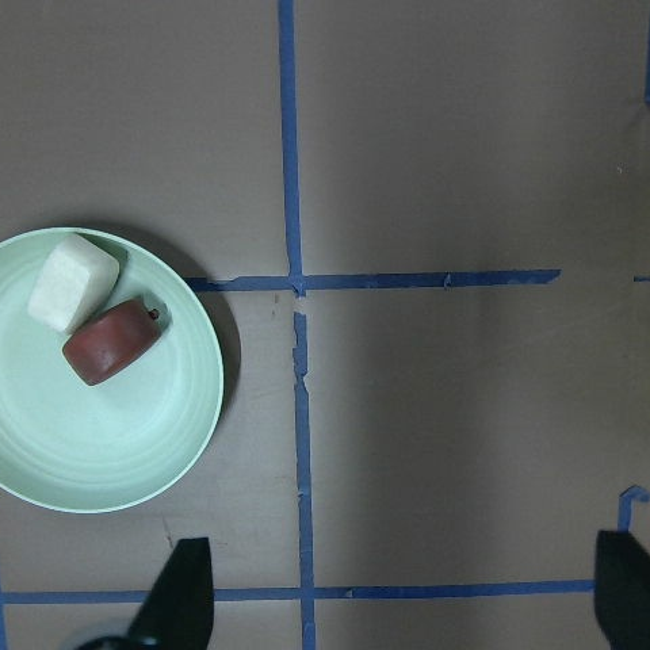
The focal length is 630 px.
**Question:** depth from camera for the white bun near <71, 280>
Round it. Reply in plain English.
**Answer:** Estimated at 39 centimeters.

**Question:** depth from camera for the reddish-brown bun near <111, 343>
Round it. Reply in plain English.
**Answer:** Estimated at 40 centimeters.

**Question:** up or down, tool frame, gripper line to the white bun near <71, 280>, how far
Round it. Reply in plain English.
**Answer:** It's 6 centimeters up.

**Question:** the move, not forward, that aims the claw at the reddish-brown bun near <111, 343>? Round it. Reply in plain English.
**Answer:** The move is 17 centimeters to the left and 2 centimeters up.

